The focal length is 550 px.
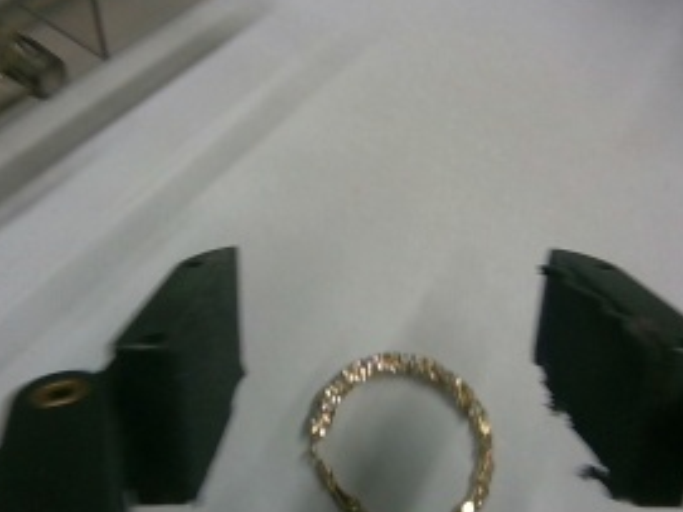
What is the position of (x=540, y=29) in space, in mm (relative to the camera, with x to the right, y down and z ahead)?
(85, -96, 234)

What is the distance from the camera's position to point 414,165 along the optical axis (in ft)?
0.592

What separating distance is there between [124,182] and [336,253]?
2.59 inches

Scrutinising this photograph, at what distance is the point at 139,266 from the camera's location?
14.7 centimetres

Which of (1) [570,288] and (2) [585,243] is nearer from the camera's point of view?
(1) [570,288]

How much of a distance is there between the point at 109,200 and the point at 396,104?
0.334ft

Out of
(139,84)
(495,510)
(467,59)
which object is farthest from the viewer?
(467,59)

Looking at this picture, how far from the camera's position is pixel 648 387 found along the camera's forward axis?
0.070 m

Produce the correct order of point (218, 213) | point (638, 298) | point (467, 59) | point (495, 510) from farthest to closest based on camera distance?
point (467, 59)
point (218, 213)
point (495, 510)
point (638, 298)

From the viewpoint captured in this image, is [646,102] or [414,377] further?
[646,102]

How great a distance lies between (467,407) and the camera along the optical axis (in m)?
0.136

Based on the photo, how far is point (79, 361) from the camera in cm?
13.0

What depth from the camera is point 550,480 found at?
12.9 cm

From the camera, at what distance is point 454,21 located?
229mm

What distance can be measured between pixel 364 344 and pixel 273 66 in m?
0.111

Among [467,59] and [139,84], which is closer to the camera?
[139,84]

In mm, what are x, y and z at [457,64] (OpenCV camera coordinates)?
(45, -74, 213)

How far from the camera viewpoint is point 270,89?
19.1 cm

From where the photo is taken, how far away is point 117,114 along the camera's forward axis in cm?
17.5

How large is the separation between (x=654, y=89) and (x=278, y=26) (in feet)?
0.498

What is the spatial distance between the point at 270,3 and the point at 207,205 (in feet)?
0.341

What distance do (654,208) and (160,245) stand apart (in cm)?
16.0

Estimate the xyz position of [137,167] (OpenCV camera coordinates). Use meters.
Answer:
(-0.061, -0.026, 0.165)
